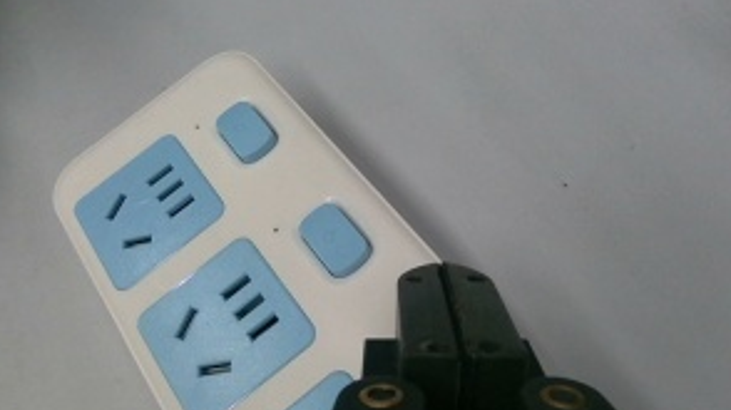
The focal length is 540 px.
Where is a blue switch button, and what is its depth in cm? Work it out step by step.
Location: (336, 239)
Endpoints: (317, 254), (354, 225)
Size in pixels = sqrt((354 - 317)**2 + (254 - 225)**2) = 47 px
Real size ~ 1.1 cm
Depth = focal length * real size / size in pixels = 540 * 1.1 / 47 = 12.6 cm
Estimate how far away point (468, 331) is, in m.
0.081
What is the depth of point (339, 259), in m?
0.124
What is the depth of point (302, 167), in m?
0.136
